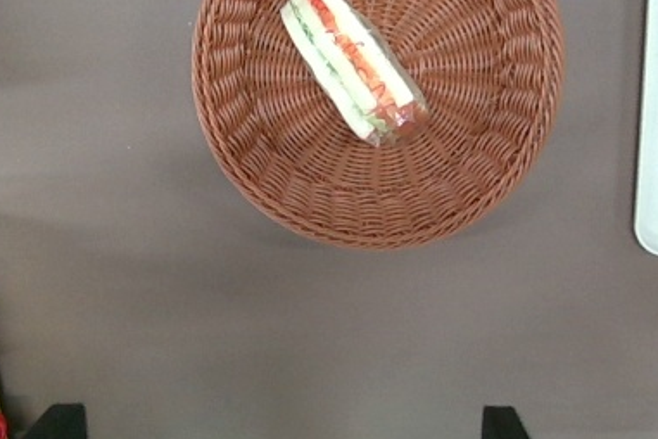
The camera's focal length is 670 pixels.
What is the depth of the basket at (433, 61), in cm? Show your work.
Actual size ≈ 28.9 cm
Endpoints: (194, 61), (562, 61)
Size in the image = 562 - 194 = 368 px
Depth = focal length * actual size / size in the image = 670 * 28.9 / 368 = 52.6 cm
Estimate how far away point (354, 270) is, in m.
0.64
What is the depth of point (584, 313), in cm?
65.0
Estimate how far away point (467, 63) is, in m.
0.57
